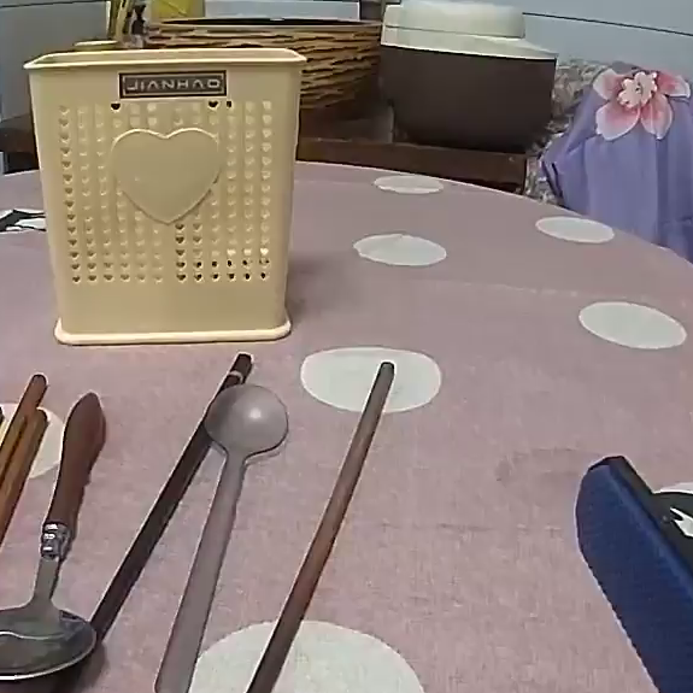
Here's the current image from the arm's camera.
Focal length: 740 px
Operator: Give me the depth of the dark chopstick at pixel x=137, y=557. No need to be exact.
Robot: 0.24m
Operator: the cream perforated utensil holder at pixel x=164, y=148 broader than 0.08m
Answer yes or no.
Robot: yes
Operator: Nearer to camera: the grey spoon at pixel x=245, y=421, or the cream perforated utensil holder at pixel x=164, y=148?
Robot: the grey spoon
